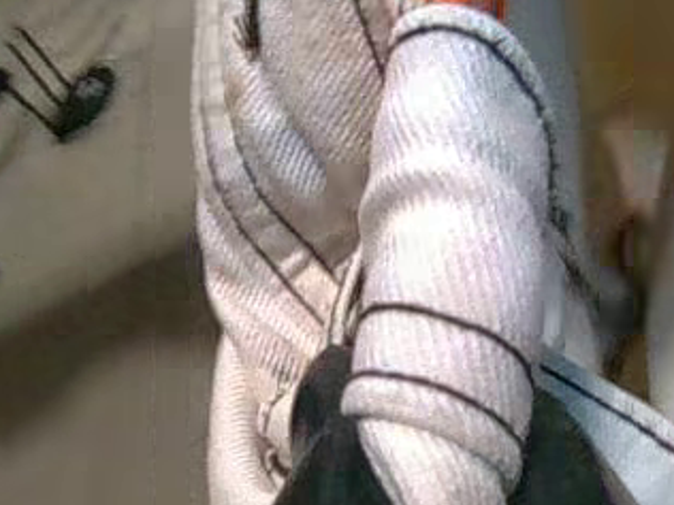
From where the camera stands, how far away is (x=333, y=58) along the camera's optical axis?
11.2cm

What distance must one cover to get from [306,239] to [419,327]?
0.057 metres

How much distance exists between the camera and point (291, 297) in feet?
0.417

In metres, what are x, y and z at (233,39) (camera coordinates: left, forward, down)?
(0.014, 0.119, -0.029)

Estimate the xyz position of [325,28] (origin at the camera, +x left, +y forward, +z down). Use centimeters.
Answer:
(0.1, 11.1, -2.8)

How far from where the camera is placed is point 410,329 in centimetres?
7.0

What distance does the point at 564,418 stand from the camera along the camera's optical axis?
7.7cm

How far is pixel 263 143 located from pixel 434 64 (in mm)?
46

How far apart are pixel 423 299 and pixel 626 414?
0.147 ft

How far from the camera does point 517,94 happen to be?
80mm

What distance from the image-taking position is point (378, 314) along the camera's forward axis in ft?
0.237

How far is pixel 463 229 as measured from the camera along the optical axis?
0.073 m

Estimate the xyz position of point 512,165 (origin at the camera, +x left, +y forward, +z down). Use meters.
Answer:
(-0.016, 0.076, -0.008)

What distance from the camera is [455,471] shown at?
2.51 inches

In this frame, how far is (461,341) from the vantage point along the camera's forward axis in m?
0.068
